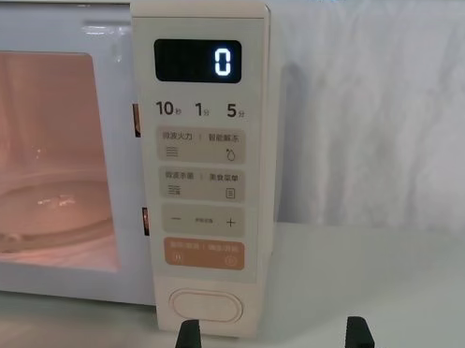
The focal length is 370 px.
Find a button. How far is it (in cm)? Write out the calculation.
Location: (207, 309)
Opposite edges: (169, 303), (243, 308)
Span in the image = sqrt((243 - 169)**2 + (308 - 303)**2) = 74 px
True span ~ 5.8 cm
Distance from the camera = focal length * true span / span in the image = 370 * 5.8 / 74 = 29.0 cm
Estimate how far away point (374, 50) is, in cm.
51.7
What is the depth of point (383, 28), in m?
0.51
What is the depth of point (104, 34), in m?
0.22
